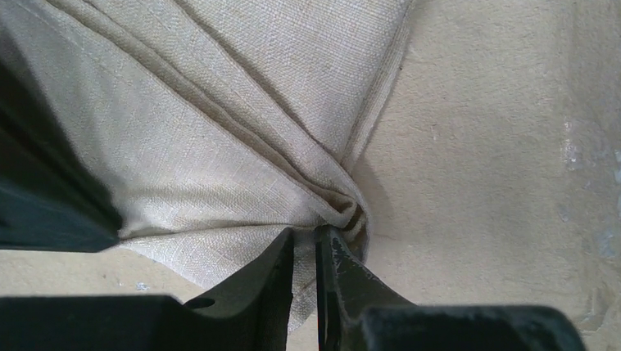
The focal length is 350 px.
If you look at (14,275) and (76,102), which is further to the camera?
(14,275)

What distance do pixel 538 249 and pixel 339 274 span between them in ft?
0.301

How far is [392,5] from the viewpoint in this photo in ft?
0.372

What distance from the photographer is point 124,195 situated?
0.530ft

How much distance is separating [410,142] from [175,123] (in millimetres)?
95

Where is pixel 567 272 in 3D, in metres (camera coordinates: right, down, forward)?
(0.104, 0.039, 0.135)

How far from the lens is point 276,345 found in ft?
0.290

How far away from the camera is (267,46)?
12.9 cm

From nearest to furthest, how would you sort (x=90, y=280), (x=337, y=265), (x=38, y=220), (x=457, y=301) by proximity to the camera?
(x=337, y=265) < (x=38, y=220) < (x=457, y=301) < (x=90, y=280)

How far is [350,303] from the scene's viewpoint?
74 mm

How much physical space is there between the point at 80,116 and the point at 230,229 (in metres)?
0.078

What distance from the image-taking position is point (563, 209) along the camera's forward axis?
12.7cm

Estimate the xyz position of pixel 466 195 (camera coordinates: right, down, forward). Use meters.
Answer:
(0.061, 0.008, 0.134)

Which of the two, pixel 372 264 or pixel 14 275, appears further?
pixel 14 275

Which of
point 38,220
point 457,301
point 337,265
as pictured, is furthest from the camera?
point 457,301

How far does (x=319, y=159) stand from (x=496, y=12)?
0.258ft

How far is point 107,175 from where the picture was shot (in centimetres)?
15.8

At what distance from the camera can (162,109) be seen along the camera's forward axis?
0.146 metres

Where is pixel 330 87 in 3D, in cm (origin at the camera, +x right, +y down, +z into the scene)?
(0.7, -3.2, 12.7)

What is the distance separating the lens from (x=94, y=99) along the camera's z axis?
0.149 meters

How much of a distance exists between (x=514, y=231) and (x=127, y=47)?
0.554 ft

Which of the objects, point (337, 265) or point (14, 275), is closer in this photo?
point (337, 265)

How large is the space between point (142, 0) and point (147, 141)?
55 millimetres
